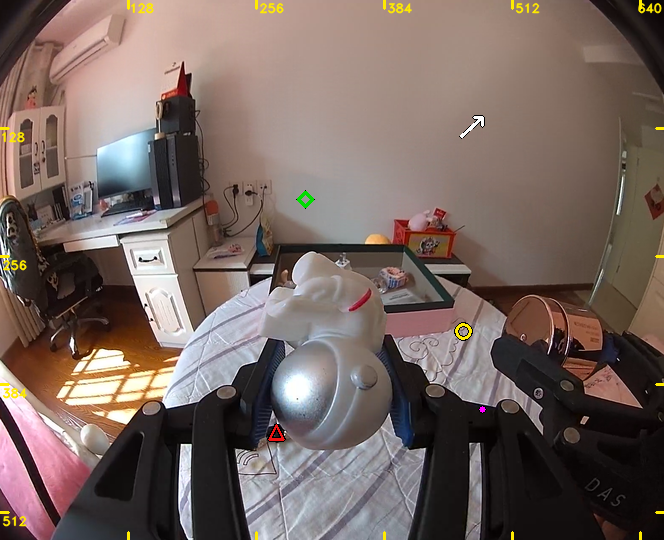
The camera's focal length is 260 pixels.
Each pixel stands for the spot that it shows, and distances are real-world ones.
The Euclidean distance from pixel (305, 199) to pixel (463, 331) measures 125.1 centimeters.
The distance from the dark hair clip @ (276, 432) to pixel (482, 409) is 22.2 centimeters.
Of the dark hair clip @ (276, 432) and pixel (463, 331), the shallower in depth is the dark hair clip @ (276, 432).
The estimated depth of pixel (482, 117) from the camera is 128.0 centimeters.
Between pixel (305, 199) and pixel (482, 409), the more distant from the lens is pixel (305, 199).
